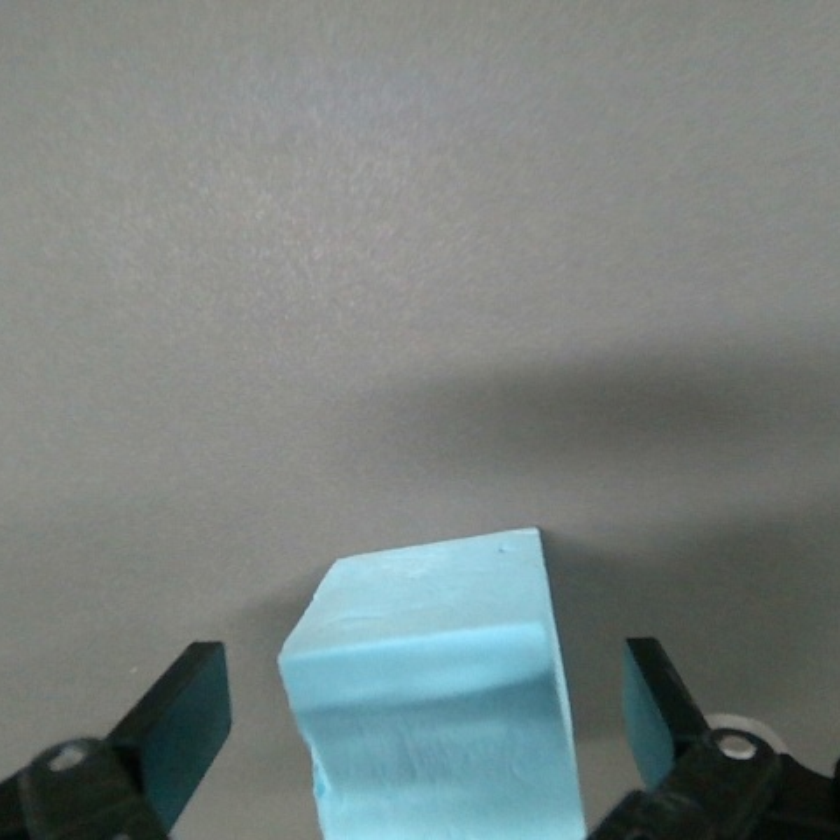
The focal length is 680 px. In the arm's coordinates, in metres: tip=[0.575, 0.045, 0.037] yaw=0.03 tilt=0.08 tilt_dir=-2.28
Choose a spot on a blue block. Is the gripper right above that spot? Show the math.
Blue block: at (420, 664)
Spot straight below the gripper: (428, 683)
Error right in the image ≈ 0.002 m
Error up in the image ≈ 0.019 m
Image right, in the arm's axes = (cos(yaw), sin(yaw)) = (cos(0.03), sin(0.03)) = (1.000, 0.030)
Image up, in the arm's axes = (-sin(yaw), cos(yaw)) = (-0.030, 1.000)
Move = error right · image right + error up · image up = 0.002 · (1.000, 0.030) + 0.019 · (-0.030, 1.000) = (0.001, 0.019) m
Goal = tip + move = (0.575, 0.045) + (0.001, 0.019) = (0.576, 0.064) m
Distance to move = √(0.001² + 0.019²) = 0.019 m
Lined up (within 0.02 m)? 0.019 < 0.02, so yes
